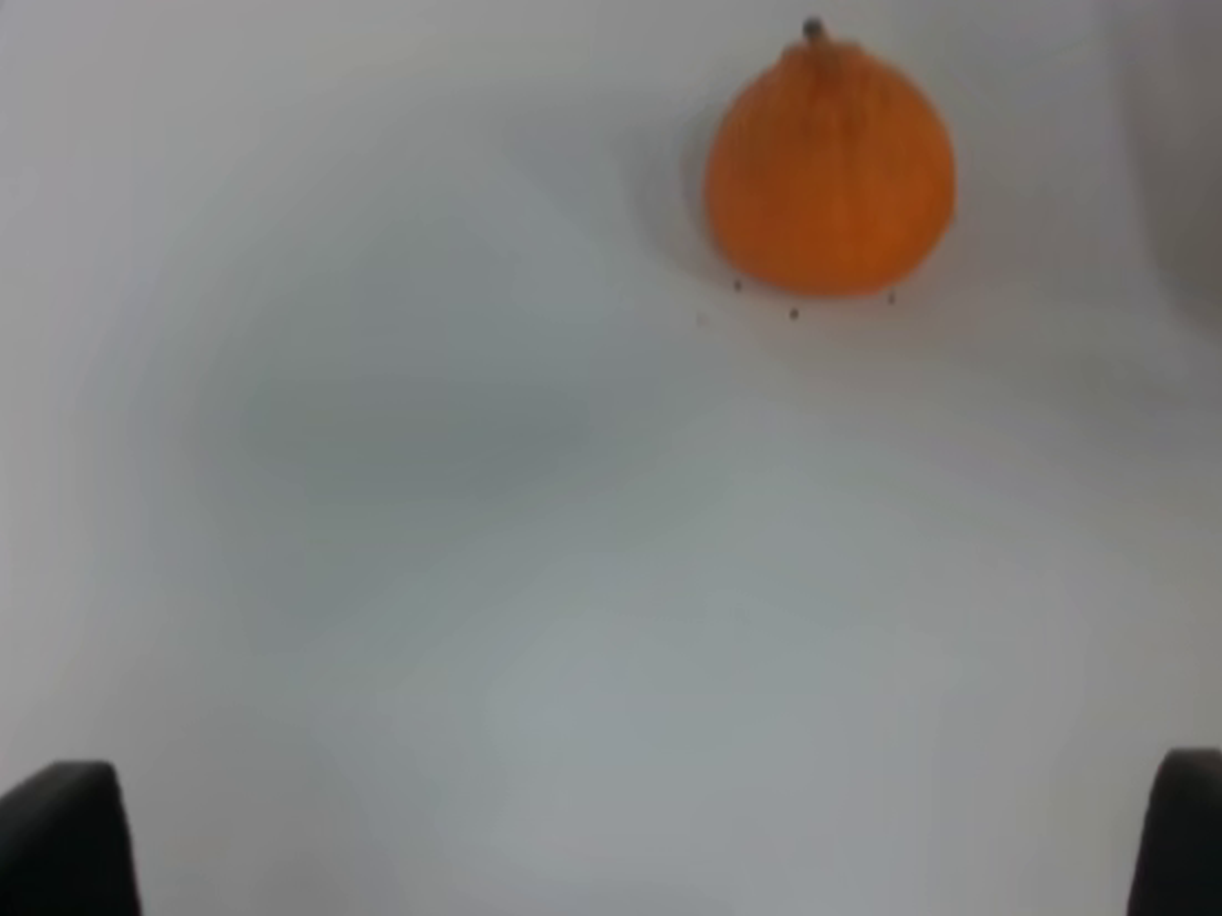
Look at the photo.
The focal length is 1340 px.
Tell me the width of the orange in the real world. (Unit: centimeters) Roughly is fine. Format: JSON
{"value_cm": 8}
